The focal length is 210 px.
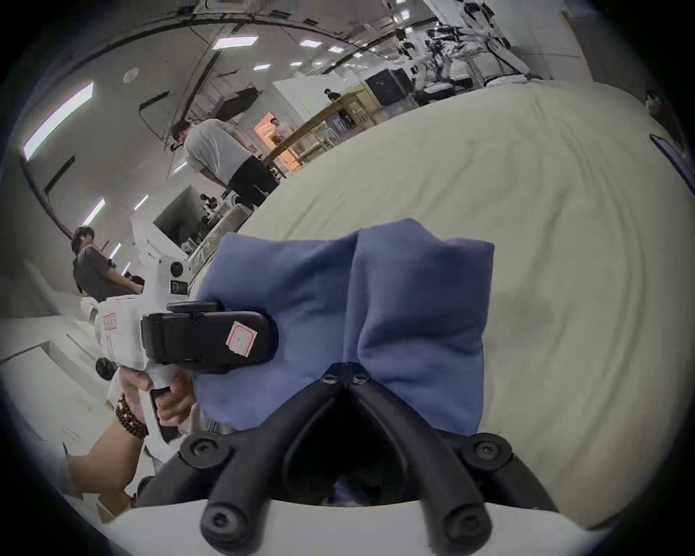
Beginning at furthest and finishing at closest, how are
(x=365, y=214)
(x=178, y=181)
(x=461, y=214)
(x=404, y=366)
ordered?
(x=178, y=181)
(x=365, y=214)
(x=461, y=214)
(x=404, y=366)

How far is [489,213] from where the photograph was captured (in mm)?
143

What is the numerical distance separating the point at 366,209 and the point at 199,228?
25.030 feet

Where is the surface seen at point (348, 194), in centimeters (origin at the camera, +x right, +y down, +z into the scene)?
(0.2, -14.9, 34.4)

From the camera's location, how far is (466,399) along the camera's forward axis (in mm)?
68

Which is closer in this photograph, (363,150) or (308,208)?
(308,208)

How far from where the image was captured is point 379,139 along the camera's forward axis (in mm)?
548

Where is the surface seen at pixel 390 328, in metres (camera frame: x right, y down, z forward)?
(0.019, 0.022, 0.086)

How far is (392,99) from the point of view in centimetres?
523.6

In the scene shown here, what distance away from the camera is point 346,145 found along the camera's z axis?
2.692ft

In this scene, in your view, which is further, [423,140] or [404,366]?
[423,140]

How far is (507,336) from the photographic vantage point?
0.087m

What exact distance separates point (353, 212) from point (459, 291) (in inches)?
8.88

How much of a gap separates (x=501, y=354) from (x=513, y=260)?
0.065 meters

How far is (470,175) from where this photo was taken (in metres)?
0.187

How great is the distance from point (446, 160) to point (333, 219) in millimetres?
189

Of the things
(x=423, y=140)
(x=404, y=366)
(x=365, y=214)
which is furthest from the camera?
(x=423, y=140)

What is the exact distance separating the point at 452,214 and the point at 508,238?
6.1cm

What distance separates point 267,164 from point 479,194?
96.66 inches

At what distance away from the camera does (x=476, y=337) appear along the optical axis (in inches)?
3.30

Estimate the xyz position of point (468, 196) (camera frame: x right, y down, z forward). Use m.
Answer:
(0.119, -0.080, 0.169)

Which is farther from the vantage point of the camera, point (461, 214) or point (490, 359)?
point (461, 214)

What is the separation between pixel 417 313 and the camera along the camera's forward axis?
0.279 ft
